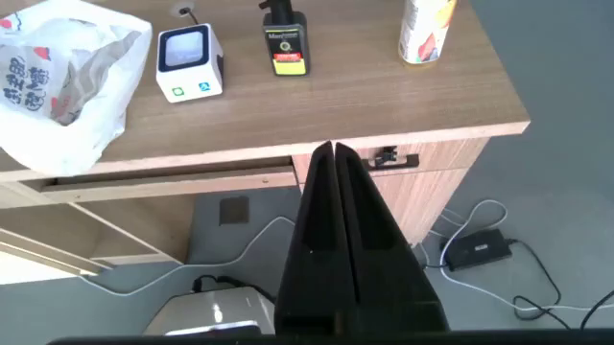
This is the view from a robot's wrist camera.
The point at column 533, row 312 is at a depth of 0.94 m.
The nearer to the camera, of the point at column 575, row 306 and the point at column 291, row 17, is the point at column 291, row 17.
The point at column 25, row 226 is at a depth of 0.84 m.
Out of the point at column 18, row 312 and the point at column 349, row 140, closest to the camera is the point at column 349, row 140.
